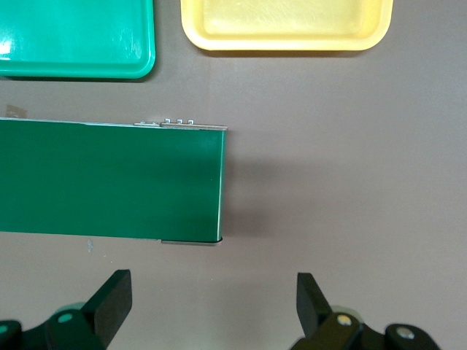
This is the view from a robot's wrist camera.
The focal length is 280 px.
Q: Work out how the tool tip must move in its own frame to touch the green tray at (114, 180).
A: left 142 mm, up 31 mm, forward 201 mm
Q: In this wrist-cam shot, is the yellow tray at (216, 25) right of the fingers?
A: no
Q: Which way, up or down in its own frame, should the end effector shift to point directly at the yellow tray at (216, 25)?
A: up
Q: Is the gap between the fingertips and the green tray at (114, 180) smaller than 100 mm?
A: no
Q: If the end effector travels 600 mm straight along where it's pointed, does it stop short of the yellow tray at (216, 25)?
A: no
